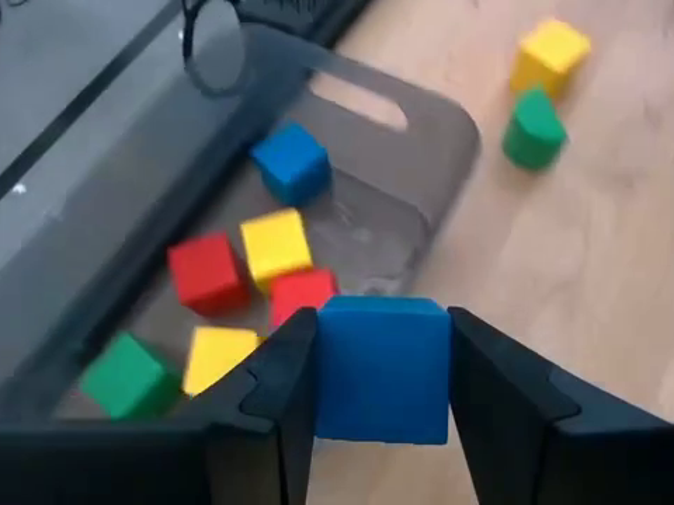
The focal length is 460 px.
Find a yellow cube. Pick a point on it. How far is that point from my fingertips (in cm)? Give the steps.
Where the fingertips would meet: pixel (381, 336), depth ≈ 11.0 cm
Yellow cube: pixel (555, 48), depth ≈ 25.9 cm
Forward = object depth - fingertip depth = 25.9 - 11.0 = 14.9 cm
Right of the fingertips ≈ 11.4 cm
Down from the fingertips ≈ -13.9 cm
Distance = √(forward² + right² + down²) = √(14.9² + 11.4² + (-13.9)²) = 23.3 cm
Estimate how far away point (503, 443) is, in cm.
7.3
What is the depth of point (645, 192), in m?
0.25
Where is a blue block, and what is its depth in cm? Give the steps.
Pixel: (289, 156)
Opposite edges: (272, 136), (316, 195)
Size in pixels = √((316 - 272)² + (195 - 136)²) = 74 px
True size ≈ 4.1 cm
Depth = focal length · true size / size in pixels = 460 · 4.1 / 74 = 25.5 cm
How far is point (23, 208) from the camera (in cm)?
131.5
